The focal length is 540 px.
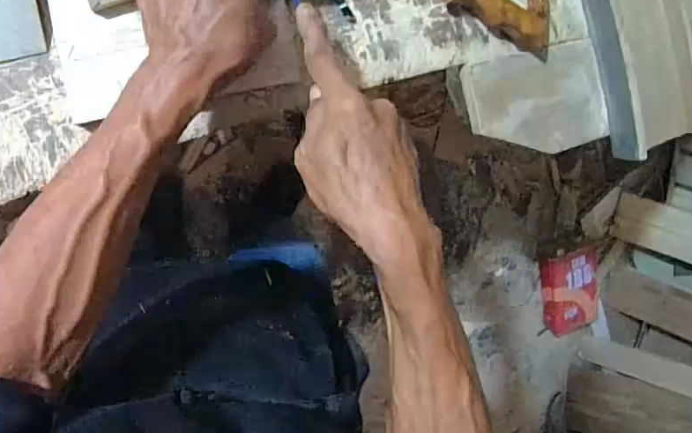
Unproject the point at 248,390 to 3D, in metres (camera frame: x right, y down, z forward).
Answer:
(-0.066, 0.125, 0.371)

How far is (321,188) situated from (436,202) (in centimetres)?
118.0

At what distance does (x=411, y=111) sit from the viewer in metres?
1.42

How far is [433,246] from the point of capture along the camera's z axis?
326mm

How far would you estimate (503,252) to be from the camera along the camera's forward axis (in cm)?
157.7

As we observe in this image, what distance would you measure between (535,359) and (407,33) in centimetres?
154.2

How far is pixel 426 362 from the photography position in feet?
1.06

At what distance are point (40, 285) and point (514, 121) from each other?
42.7 centimetres

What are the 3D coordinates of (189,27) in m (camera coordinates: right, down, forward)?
(-0.086, -0.113, 0.296)

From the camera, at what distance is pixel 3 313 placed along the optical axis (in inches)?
8.83

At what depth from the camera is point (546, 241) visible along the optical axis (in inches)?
63.55

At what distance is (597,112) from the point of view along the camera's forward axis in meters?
0.53

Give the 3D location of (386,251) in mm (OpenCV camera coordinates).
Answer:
(24, 20, 319)

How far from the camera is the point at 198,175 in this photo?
4.036 feet

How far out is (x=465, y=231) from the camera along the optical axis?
5.020ft
